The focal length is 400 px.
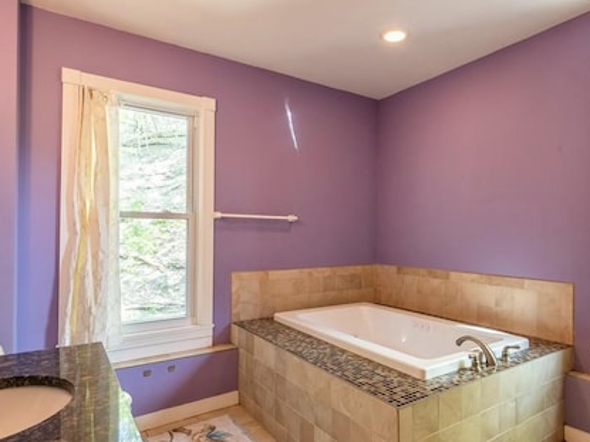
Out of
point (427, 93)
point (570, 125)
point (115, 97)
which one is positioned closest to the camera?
point (570, 125)

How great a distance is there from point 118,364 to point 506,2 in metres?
3.06

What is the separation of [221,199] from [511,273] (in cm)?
206

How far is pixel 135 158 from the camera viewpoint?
2.75 metres

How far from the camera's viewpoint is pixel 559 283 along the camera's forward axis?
2.21 metres

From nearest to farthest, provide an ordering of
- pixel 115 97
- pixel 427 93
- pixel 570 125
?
pixel 570 125, pixel 115 97, pixel 427 93

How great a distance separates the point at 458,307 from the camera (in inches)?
110

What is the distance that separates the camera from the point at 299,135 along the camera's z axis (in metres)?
3.29

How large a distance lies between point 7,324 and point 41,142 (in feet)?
3.31

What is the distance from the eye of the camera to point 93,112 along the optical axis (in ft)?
8.25

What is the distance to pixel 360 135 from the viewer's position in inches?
143

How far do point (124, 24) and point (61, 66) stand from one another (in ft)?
1.44

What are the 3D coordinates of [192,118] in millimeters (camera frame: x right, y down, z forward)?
(-693, -706, 2926)

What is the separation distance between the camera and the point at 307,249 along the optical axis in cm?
331

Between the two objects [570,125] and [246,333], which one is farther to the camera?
[246,333]

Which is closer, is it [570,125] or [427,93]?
[570,125]

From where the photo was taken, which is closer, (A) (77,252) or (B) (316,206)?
(A) (77,252)

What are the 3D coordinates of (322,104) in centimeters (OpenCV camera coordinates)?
(25, -97, 340)

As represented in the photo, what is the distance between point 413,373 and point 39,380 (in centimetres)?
143

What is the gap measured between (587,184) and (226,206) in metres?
2.31

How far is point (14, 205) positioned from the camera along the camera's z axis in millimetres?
2223

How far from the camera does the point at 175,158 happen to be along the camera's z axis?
288 centimetres

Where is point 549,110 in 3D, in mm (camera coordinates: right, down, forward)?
(1566, -678, 2326)
